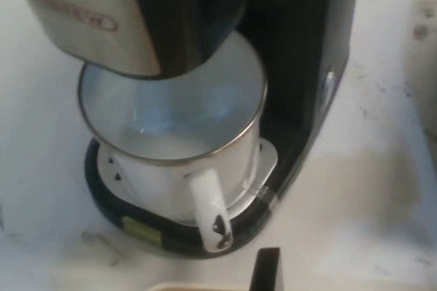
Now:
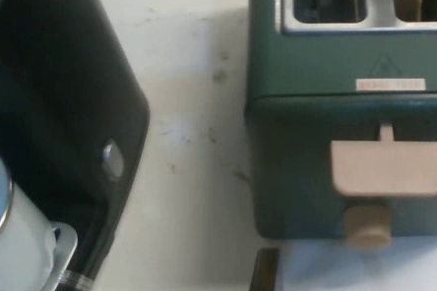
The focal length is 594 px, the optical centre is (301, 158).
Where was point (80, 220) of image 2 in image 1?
[281, 141]
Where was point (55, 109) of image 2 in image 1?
[323, 18]
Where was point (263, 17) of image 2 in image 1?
out of view
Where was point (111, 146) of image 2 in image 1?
[332, 74]
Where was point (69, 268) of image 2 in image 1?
[267, 185]
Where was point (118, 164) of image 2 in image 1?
[329, 95]
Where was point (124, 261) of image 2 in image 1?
[309, 192]
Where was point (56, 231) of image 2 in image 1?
[260, 146]
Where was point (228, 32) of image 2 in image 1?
out of view
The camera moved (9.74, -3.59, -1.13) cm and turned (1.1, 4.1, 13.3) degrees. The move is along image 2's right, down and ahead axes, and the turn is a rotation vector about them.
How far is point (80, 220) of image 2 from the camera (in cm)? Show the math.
Match in image 1: (281, 141)
Lens distortion: small
With the camera's turn undone = (281, 141) rotated by (-1.1, -4.1, -13.3) degrees = (237, 162)
Shift in x = 237 - 80 = 157 px
Pixels from centre = 237 - 301 = -64 px
Depth = (focal length * move right - pixels from centre * move ahead) / shift = (594 * 9.74 - (-64) * (-1.13)) / 157 = (5785.56 - 72.32) / 157 = 5713.24 / 157 = 36.4 cm
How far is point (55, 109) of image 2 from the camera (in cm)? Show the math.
Match in image 1: (323, 18)
Lens distortion: small
With the camera's turn undone = (323, 18) rotated by (-1.1, -4.1, -13.3) degrees = (249, 33)
Shift in x = 249 - 55 = 194 px
Pixels from centre = 249 - 301 = -52 px
Depth = (focal length * move right - pixels from centre * move ahead) / shift = (594 * 9.74 - (-52) * (-1.13)) / 194 = (5785.56 - 58.76) / 194 = 5726.8 / 194 = 29.5 cm
